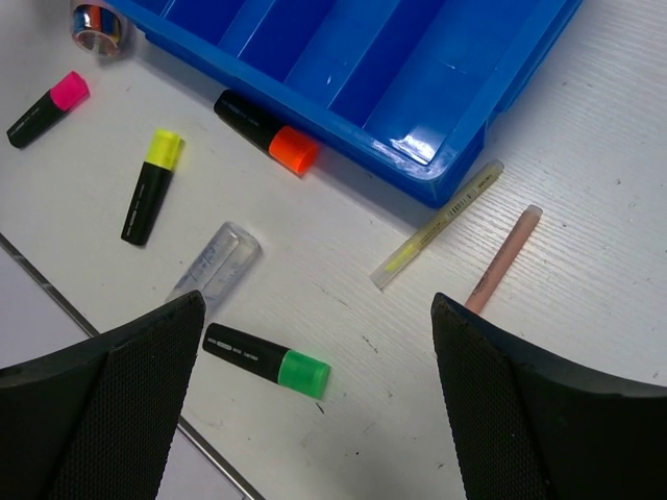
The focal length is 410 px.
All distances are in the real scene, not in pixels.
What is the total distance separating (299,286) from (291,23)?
0.200 metres

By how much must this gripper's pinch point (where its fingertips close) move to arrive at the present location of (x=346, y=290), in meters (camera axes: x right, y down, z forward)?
(0.016, 0.009, 0.155)

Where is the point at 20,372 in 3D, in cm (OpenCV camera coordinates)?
(-5.9, 2.2, 7.6)

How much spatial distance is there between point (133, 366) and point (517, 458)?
87 millimetres

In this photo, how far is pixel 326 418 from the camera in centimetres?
29.8

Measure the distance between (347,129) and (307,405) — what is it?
199mm

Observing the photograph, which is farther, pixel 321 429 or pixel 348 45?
pixel 348 45

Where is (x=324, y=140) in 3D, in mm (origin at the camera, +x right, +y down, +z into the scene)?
(-7, -88, 311)

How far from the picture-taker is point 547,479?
0.071m

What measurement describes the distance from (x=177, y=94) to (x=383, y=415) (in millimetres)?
330

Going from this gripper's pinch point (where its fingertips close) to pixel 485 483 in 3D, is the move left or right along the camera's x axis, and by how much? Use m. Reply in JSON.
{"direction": "right", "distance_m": 0.043}

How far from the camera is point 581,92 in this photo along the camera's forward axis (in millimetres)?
269

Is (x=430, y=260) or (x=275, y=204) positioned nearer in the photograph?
(x=430, y=260)

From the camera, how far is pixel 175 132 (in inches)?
14.61

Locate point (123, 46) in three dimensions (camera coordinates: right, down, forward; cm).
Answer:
(-21.1, -21.0, 40.4)

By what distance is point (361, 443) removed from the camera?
0.288 m

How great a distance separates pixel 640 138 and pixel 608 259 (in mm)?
80

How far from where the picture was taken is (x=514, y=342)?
98 millimetres

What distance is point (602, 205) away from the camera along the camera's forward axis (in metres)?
0.258

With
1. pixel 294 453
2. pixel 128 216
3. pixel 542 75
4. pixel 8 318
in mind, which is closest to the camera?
pixel 542 75

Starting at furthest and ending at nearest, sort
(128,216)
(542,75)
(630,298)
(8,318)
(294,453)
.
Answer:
(8,318) → (128,216) → (294,453) → (542,75) → (630,298)

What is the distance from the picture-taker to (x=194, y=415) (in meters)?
0.332

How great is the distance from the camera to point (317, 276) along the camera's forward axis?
0.313m

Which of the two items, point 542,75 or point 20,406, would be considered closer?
point 20,406

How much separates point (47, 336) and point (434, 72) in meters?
0.420

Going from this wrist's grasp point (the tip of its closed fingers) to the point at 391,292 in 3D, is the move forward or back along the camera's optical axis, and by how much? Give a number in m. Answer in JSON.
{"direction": "forward", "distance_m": 0.144}

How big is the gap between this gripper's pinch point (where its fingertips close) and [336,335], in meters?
0.159
